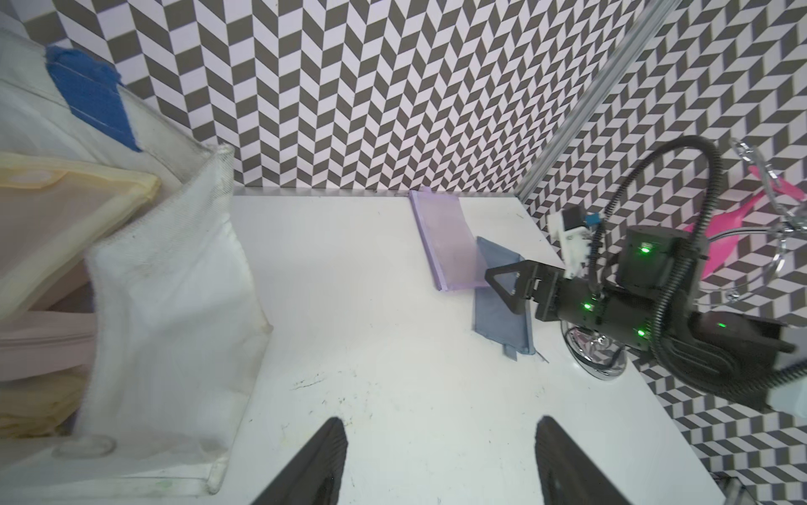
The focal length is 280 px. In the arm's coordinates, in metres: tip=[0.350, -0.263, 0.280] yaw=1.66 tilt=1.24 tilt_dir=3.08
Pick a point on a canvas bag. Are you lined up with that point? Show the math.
Canvas bag: at (175, 284)
Spot straight below the gripper: (308, 495)
Error right in the picture ≈ -0.112 m
Error up in the picture ≈ 0.064 m
Picture right, in the arm's axes = (cos(yaw), sin(yaw)) = (cos(1.66), sin(1.66)) = (-0.089, 0.996)
Picture up, in the arm's axes = (-sin(yaw), cos(yaw)) = (-0.996, -0.089)
Move = error right * picture right + error up * picture up = -0.112 * (-0.089, 0.996) + 0.064 * (-0.996, -0.089) = (-0.054, -0.117) m
Goal = tip + move = (0.350, -0.263) + (-0.054, -0.117) = (0.296, -0.380) m
Distance to move = sqrt((-0.054)^2 + (-0.117)^2) = 0.129 m
Lined up (within 0.02 m)? 0.129 >= 0.02, so no
